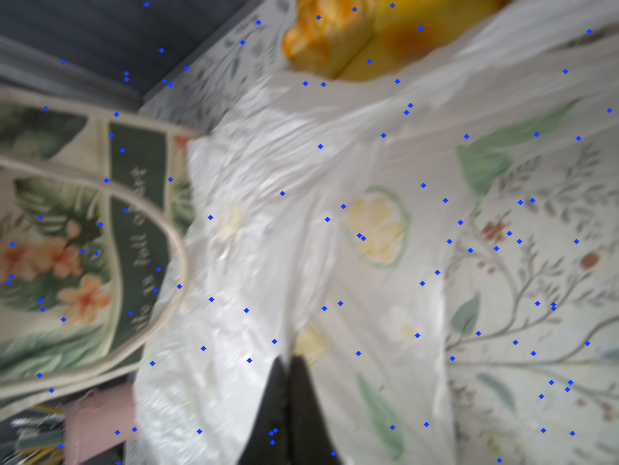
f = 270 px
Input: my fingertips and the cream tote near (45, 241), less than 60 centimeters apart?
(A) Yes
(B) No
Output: (A)
